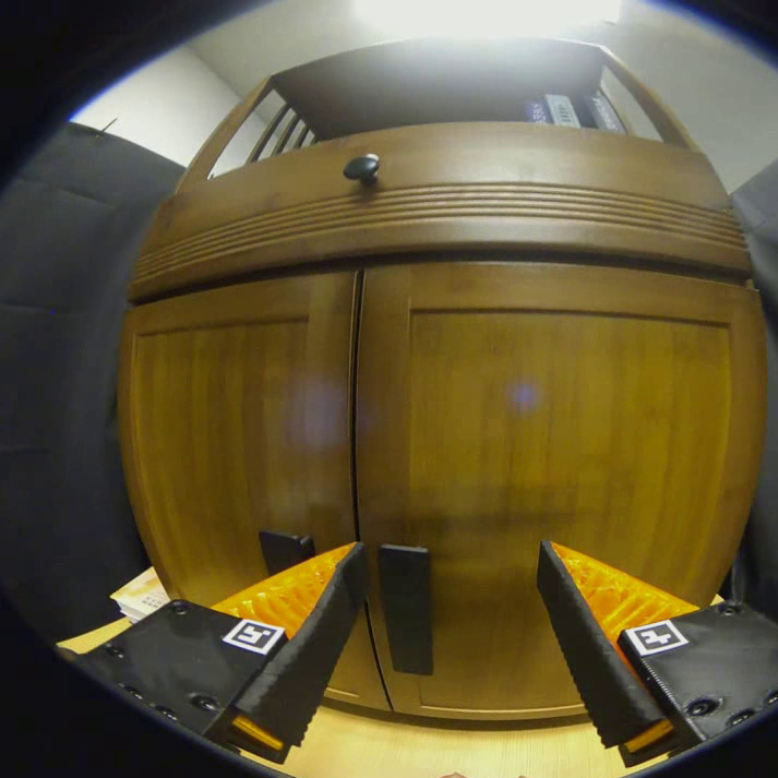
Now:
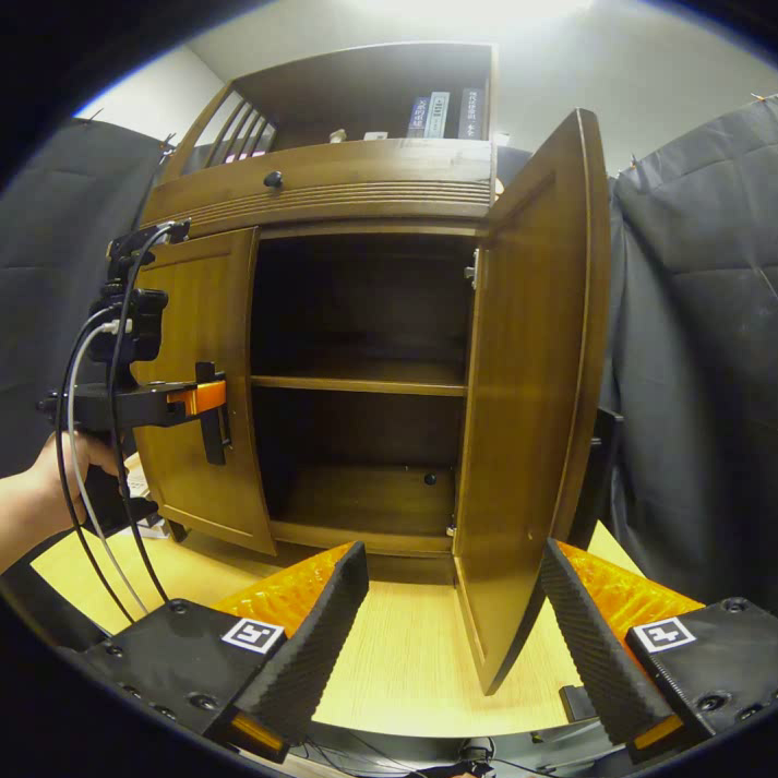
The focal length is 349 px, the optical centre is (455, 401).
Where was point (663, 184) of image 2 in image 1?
[768, 221]
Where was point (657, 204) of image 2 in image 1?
[767, 245]
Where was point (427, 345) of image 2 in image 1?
hidden
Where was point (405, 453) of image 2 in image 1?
hidden
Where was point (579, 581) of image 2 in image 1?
on the gripper
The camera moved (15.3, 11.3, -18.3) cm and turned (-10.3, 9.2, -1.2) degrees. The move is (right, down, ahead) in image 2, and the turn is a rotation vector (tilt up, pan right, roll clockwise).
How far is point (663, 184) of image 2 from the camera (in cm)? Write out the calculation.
In image 1: (768, 221)
Lens distortion: too large to triangulate
Estimated depth ~ 76.0 cm
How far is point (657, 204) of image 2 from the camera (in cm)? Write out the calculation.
In image 1: (767, 245)
Lens distortion: too large to triangulate
Estimated depth ~ 81.2 cm
